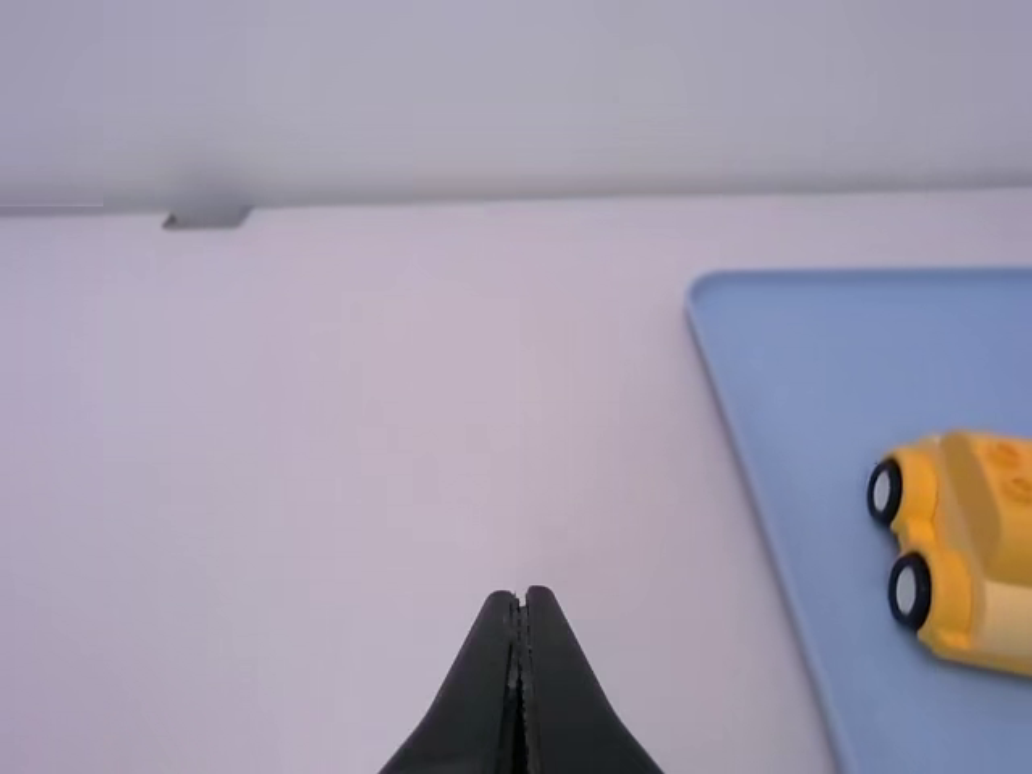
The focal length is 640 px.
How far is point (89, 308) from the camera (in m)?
0.41
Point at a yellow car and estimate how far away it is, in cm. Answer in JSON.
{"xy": [952, 492], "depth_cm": 24.0}
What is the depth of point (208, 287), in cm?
43.1
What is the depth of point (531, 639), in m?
0.08
